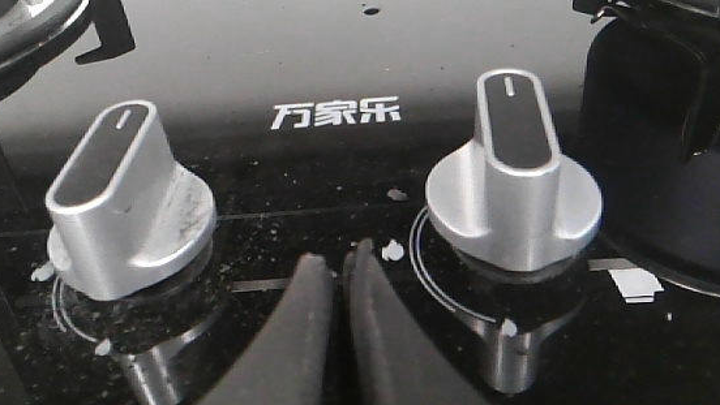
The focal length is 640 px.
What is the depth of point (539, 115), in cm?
14.8
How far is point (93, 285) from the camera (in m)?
0.15
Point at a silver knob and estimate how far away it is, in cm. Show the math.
Pixel: (132, 214)
Endpoints: (77, 146), (165, 277)
Apparent span = √((165 - 77)² + (277 - 146)²) = 158 px
True span ≈ 3.8 cm
Distance = focal length · true span / apparent span = 640 · 3.8 / 158 = 15.4 cm
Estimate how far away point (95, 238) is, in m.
0.14
